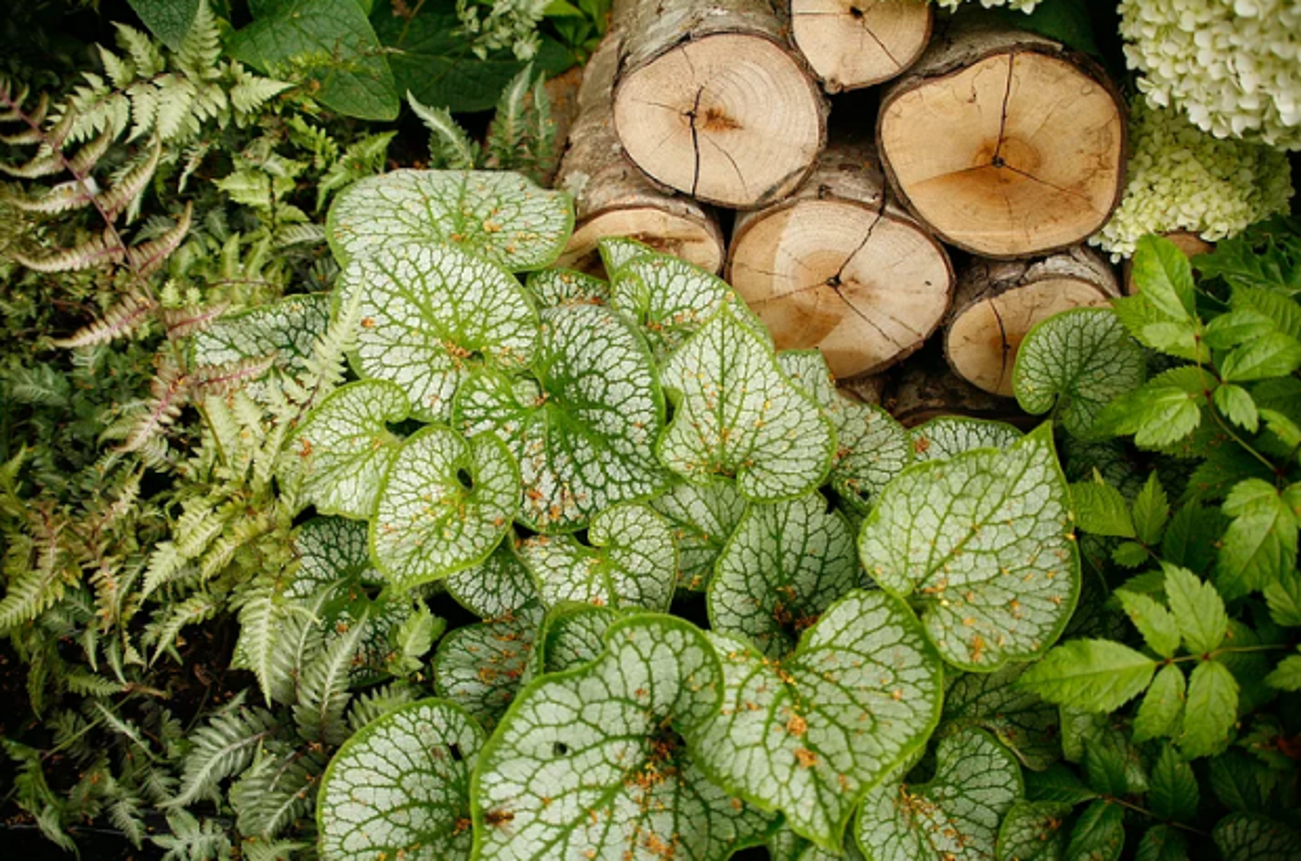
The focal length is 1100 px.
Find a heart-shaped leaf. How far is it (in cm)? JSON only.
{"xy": [823, 712], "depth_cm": 55.0}
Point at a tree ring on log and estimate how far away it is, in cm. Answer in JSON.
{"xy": [1008, 150], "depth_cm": 69.3}
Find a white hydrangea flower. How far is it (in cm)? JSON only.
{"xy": [1192, 183], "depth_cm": 70.3}
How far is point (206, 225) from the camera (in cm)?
78.9
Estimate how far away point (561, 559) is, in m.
0.637
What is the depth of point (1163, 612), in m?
0.520
